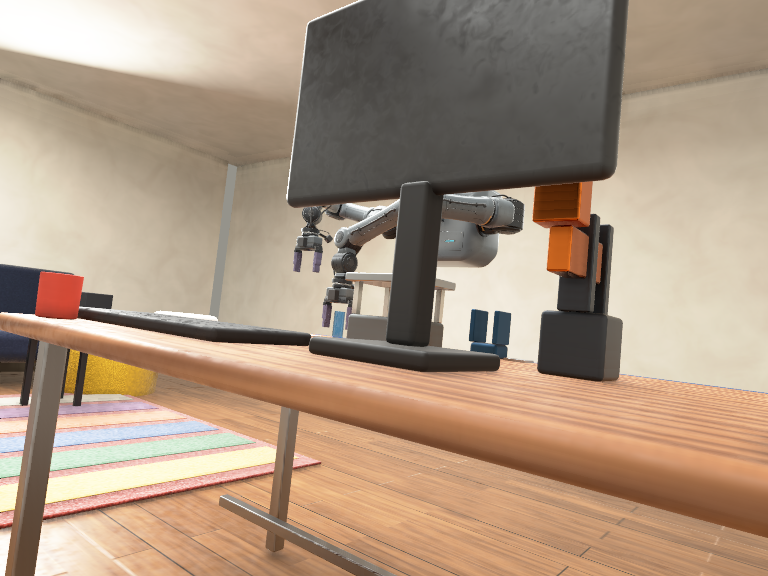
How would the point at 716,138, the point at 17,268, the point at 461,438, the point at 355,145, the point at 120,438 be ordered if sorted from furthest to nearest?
1. the point at 17,268
2. the point at 716,138
3. the point at 120,438
4. the point at 355,145
5. the point at 461,438

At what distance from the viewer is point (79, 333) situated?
0.89 m

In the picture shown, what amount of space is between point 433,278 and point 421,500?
1.86 metres

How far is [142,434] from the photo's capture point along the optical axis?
3011 mm

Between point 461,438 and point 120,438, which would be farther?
point 120,438

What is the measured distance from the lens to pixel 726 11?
112.09 inches

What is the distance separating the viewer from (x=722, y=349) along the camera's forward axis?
332.0cm

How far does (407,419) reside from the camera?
450 mm

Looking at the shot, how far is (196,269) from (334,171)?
582.5 centimetres

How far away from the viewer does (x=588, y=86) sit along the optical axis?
0.72m

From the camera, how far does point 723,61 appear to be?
10.915 feet

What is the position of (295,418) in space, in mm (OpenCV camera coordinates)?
(-300, 442, 1756)

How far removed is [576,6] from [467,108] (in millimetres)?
206

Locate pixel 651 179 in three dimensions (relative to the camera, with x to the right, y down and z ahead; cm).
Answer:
(190.9, -77.4, 370.4)

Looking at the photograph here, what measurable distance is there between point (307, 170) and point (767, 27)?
10.634 ft

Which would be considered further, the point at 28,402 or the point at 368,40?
the point at 28,402

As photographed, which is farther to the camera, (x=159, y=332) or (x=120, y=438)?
(x=120, y=438)

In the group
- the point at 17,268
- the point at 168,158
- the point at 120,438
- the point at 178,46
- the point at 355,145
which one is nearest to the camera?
the point at 355,145

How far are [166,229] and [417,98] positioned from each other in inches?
228.61

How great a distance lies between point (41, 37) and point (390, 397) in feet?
15.65

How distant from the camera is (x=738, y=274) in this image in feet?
10.88

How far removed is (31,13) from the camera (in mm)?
3606

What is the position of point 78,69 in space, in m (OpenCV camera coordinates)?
(-2.607, -1.865, 4.428)
